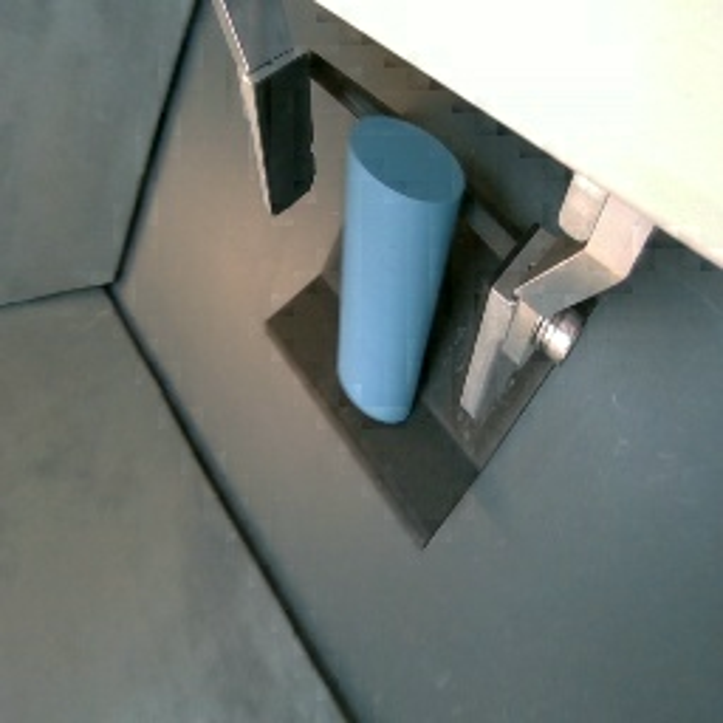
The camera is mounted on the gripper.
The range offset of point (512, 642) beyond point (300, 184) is 5.0 cm.
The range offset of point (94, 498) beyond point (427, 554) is 7.8 cm.
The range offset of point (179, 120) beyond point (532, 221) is 12.1 cm.
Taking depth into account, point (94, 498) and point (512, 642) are 28.5 cm apart.
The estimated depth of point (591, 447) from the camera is 19.1 cm.
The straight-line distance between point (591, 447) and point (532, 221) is 7.9 cm.
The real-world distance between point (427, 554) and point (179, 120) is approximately 28.0 cm.
